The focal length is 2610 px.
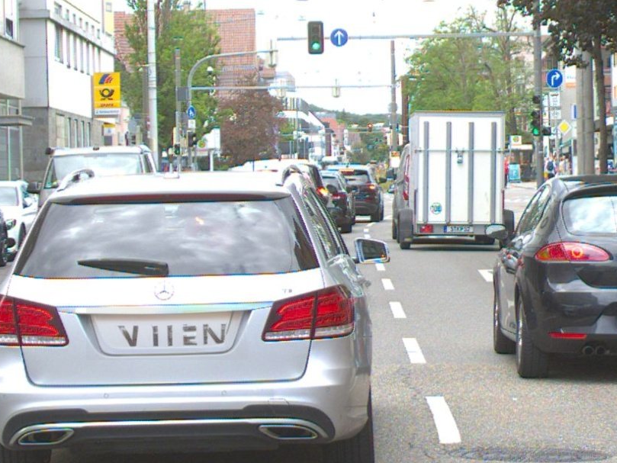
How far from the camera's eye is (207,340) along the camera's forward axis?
11513 mm

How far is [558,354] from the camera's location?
18.0 m

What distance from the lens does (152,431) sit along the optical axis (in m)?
11.5

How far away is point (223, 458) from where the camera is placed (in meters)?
11.6

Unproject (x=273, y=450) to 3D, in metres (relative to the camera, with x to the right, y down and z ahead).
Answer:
(-0.16, 0.96, 11.54)

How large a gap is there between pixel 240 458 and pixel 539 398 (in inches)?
214

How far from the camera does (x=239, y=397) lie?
452 inches

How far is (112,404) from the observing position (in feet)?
37.4

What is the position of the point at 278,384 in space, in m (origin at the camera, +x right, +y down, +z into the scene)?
(-0.13, 0.67, 11.53)

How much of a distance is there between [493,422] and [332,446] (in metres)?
3.75

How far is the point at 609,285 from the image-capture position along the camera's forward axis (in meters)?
17.5

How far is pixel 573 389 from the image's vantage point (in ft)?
57.9

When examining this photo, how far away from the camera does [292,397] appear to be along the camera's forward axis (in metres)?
11.4

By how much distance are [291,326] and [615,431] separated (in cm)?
394

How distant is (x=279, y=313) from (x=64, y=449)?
45.9 inches

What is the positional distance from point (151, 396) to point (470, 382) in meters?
6.85

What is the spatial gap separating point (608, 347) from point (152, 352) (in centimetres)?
633

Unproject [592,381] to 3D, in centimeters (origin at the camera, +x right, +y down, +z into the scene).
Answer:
(197, 103, 1810)
